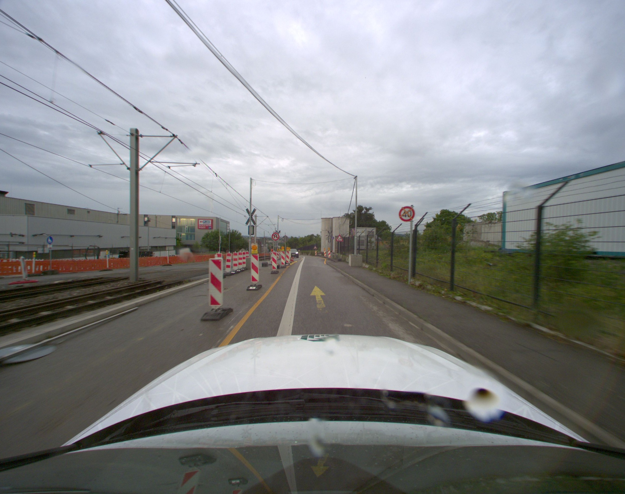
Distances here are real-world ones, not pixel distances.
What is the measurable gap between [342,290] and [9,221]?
150 ft

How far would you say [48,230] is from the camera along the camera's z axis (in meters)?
32.0

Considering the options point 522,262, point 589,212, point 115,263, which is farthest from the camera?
point 115,263

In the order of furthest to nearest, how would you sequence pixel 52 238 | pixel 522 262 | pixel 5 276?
pixel 52 238, pixel 5 276, pixel 522 262

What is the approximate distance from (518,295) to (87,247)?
2094 inches

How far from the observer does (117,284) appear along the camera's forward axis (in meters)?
10.3

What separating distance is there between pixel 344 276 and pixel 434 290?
5.41 metres

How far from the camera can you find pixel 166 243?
200ft

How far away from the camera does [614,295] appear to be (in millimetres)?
4505

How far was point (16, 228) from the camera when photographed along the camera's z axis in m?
29.8

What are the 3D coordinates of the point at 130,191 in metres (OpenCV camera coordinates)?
(-9.16, -2.63, 11.51)

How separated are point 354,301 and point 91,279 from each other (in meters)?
13.8

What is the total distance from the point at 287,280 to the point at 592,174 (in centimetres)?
1154

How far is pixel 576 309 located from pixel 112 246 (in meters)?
57.6

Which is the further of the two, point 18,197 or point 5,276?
point 18,197

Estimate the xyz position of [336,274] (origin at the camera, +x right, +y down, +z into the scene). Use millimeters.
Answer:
(1093, 1594, 13169)

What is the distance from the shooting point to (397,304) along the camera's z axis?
5704 mm

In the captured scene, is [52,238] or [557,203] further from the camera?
[52,238]

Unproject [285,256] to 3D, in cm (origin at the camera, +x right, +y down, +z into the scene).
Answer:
(-248, 80, 1824)

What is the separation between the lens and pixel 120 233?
44.9 m

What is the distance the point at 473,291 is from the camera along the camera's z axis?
6.33 meters

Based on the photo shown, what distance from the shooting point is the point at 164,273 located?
14.1 meters
